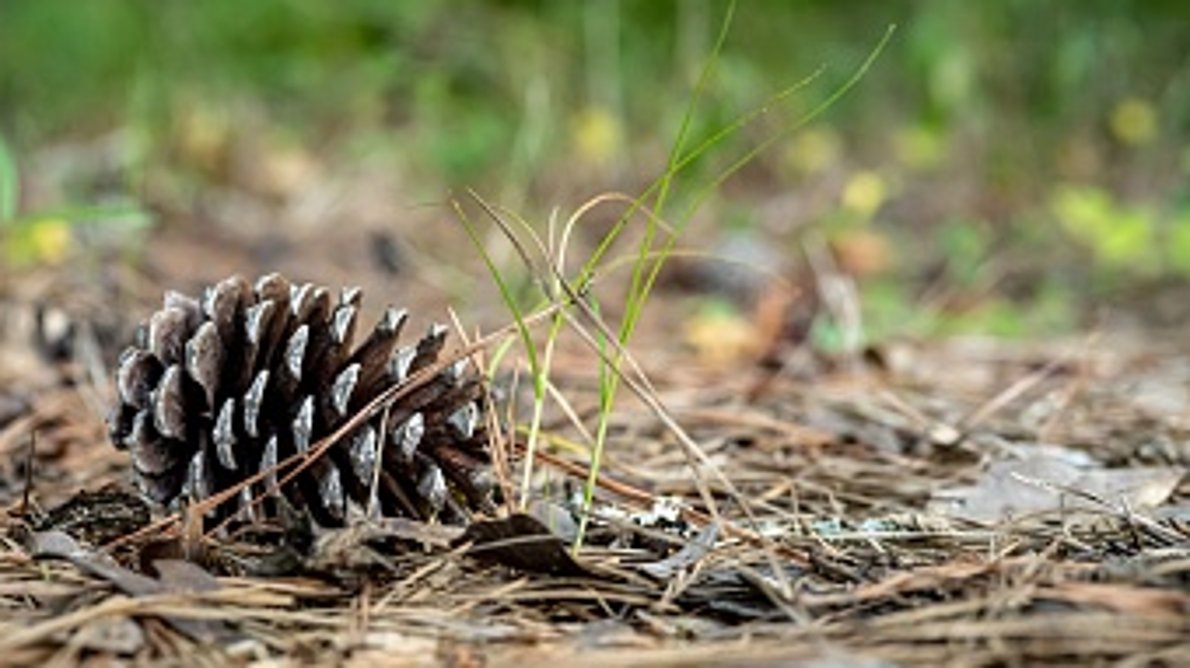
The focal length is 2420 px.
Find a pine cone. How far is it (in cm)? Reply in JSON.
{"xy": [295, 403], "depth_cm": 52.5}
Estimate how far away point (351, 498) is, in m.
0.520
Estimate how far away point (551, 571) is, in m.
0.489
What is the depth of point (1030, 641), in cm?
44.8
